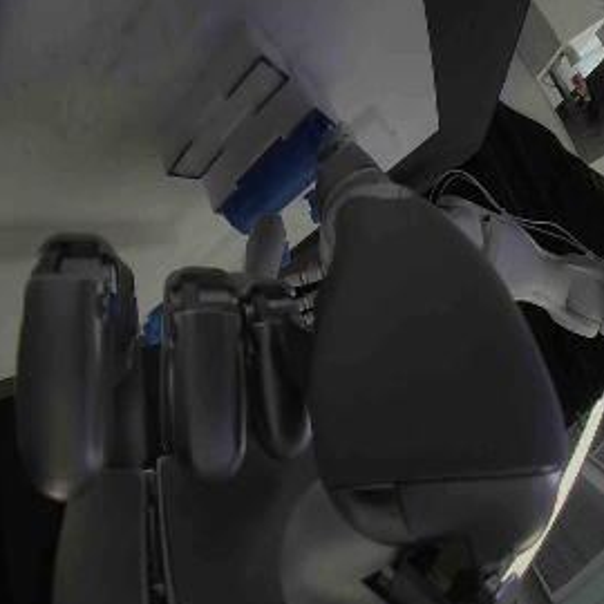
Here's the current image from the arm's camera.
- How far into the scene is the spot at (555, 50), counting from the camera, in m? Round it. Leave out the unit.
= 0.84
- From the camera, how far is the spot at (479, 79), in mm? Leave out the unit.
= 231
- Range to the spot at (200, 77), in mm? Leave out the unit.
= 91
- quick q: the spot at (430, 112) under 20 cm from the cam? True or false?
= false
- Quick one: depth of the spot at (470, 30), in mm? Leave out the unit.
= 147
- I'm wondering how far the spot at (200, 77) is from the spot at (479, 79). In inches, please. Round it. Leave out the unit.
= 11
